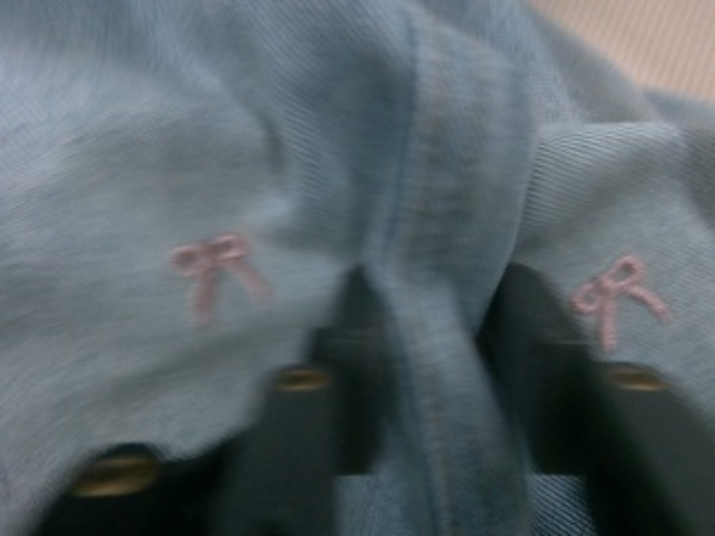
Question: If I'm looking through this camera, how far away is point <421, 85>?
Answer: 8.9 cm.

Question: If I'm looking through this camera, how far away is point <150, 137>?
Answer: 14.7 cm.

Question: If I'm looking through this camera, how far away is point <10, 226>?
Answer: 13.9 cm.

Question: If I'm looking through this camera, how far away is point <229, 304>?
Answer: 12.4 cm.

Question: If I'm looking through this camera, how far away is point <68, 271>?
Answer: 13.5 cm.

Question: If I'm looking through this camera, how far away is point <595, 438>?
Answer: 6.3 cm.

